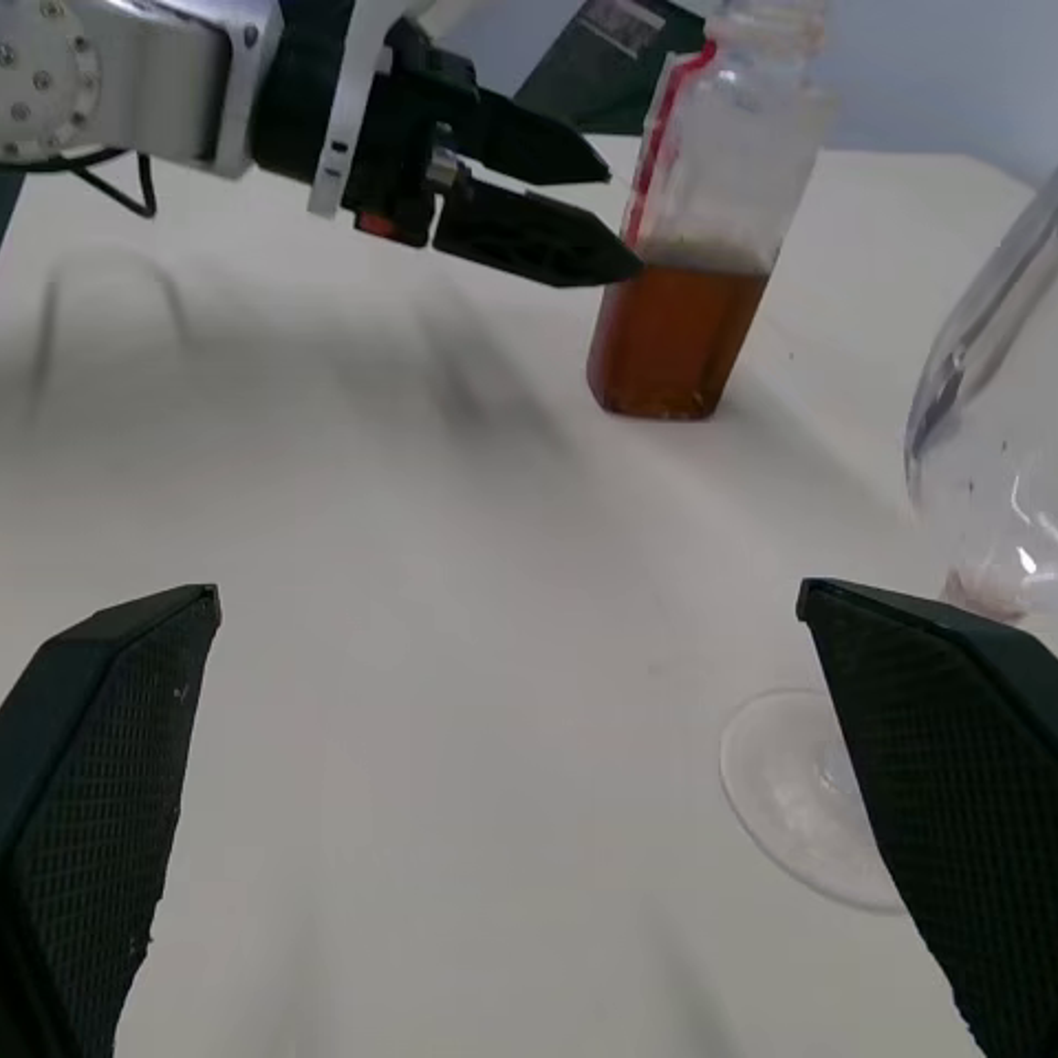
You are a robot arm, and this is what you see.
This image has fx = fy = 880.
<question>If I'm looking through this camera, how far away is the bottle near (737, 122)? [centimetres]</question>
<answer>29 centimetres.</answer>
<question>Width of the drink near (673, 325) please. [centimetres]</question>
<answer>6 centimetres, roughly.</answer>
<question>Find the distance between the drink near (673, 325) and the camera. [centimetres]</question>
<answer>I'd estimate 34 centimetres.</answer>
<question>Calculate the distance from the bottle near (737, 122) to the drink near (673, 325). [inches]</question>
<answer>3 inches</answer>
